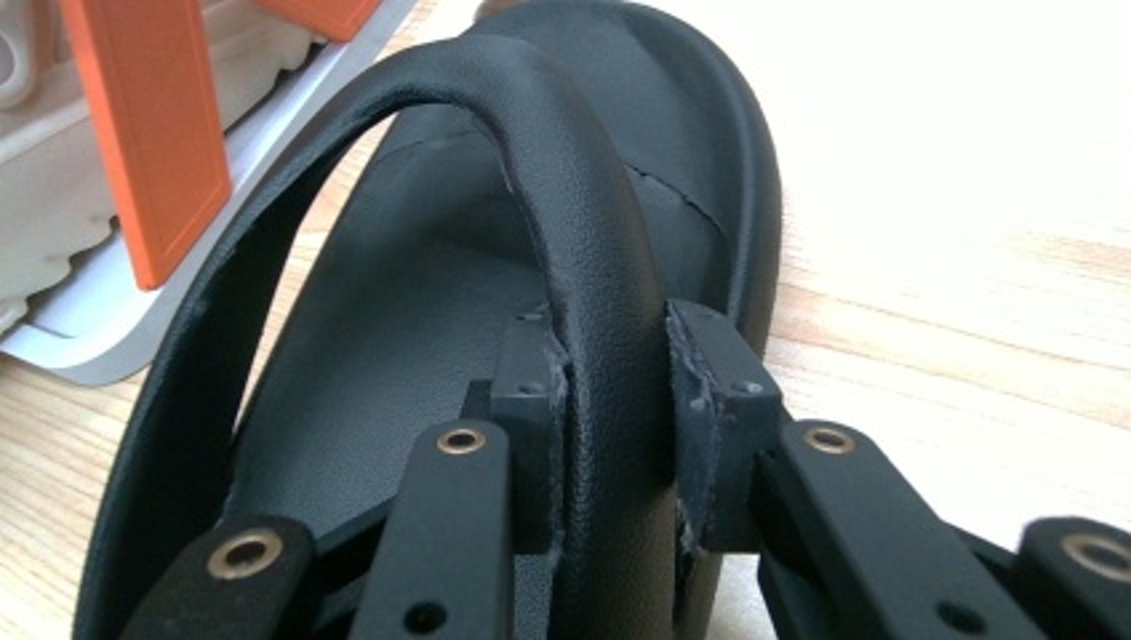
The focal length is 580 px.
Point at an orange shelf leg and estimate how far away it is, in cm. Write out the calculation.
Pixel: (140, 41)
Endpoints: (101, 146), (217, 114)
Size in pixels = sqrt((217 - 101)^2 + (146 - 114)^2) = 120 px
Actual size: about 3.0 cm
Depth = focal length * actual size / size in pixels = 580 * 3.0 / 120 = 14.5 cm
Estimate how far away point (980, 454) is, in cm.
12.1
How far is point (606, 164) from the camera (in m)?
0.09
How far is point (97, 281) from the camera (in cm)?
17.4
